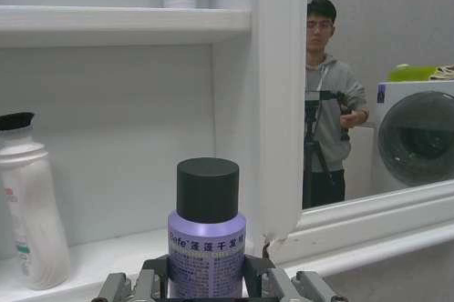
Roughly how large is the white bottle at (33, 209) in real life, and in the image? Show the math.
Real size: about 15.4 cm
Edges: (12, 114), (51, 286)
Size in the image = sqrt((51 - 12)^2 + (286 - 114)^2) = 176 px
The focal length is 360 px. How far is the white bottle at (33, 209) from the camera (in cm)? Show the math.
Depth = focal length * real size / size in the image = 360 * 15.4 / 176 = 31.5 cm
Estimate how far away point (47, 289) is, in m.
0.33
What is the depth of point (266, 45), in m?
0.32
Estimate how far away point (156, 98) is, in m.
0.41
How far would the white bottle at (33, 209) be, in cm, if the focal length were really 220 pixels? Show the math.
Depth = focal length * real size / size in the image = 220 * 15.4 / 176 = 19.2 cm
